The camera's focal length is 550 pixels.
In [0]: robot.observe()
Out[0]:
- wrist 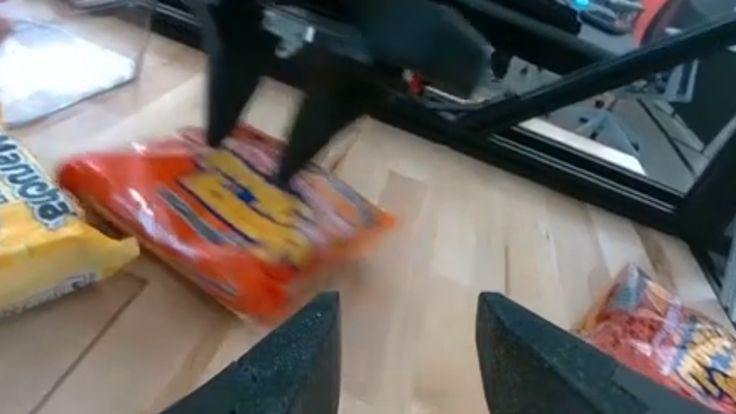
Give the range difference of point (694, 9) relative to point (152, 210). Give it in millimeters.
2927 mm
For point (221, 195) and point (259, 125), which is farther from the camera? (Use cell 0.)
point (259, 125)
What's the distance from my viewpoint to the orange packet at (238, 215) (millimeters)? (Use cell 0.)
257 mm
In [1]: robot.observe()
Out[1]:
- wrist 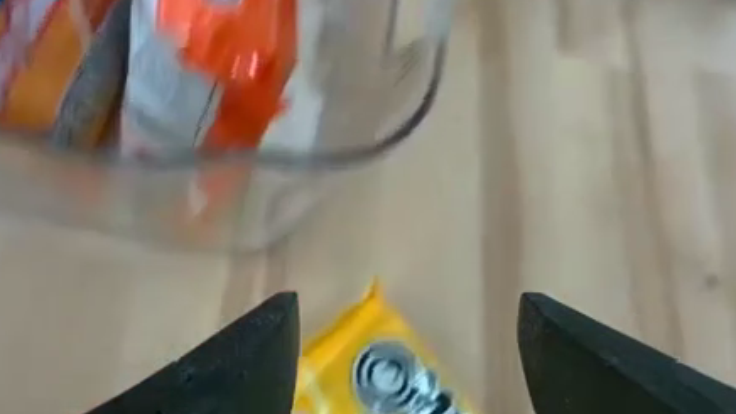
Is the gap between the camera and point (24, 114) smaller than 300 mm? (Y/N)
Y
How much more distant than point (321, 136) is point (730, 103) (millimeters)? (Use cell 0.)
3005 mm
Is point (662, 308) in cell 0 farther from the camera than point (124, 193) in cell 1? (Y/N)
Y
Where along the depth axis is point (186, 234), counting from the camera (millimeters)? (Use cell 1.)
194 mm
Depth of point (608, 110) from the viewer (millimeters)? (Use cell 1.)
277 mm
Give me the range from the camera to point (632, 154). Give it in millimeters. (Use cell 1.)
272 mm
